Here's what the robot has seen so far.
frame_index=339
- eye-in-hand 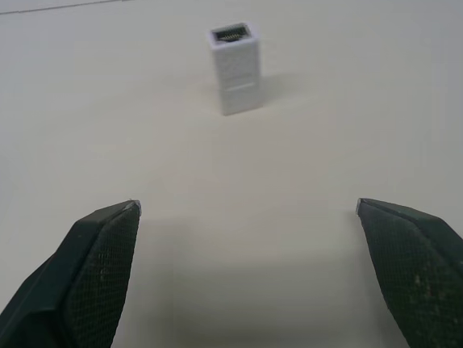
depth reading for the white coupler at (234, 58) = 12.2 cm
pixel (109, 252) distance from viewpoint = 7.3 cm
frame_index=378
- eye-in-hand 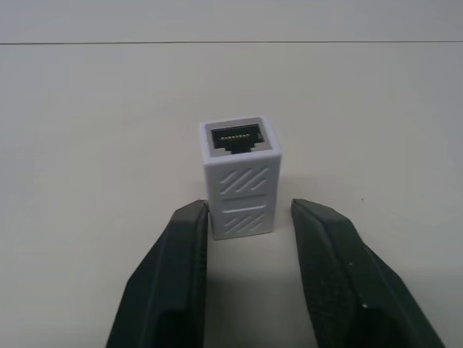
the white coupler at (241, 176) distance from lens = 8.6 cm
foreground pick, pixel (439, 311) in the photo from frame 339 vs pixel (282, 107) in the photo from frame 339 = pixel (439, 311) in the photo from frame 339
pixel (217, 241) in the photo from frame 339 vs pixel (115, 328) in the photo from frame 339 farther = pixel (217, 241) in the photo from frame 339
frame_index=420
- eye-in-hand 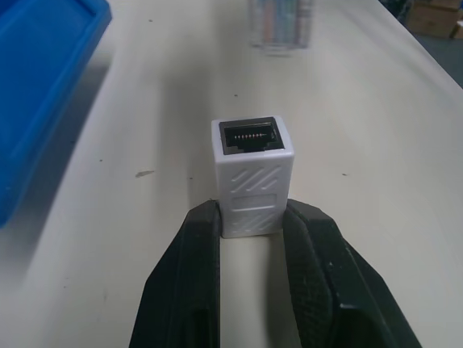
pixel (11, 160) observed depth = 8.1 cm
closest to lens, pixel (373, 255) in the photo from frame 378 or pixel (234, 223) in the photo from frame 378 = pixel (373, 255) in the photo from frame 378
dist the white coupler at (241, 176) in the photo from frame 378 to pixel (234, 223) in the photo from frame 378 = 1.9 cm
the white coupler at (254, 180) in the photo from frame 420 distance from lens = 8.6 cm
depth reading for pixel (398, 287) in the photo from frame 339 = 7.6 cm
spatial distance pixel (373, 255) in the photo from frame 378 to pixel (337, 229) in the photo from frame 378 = 1.0 cm
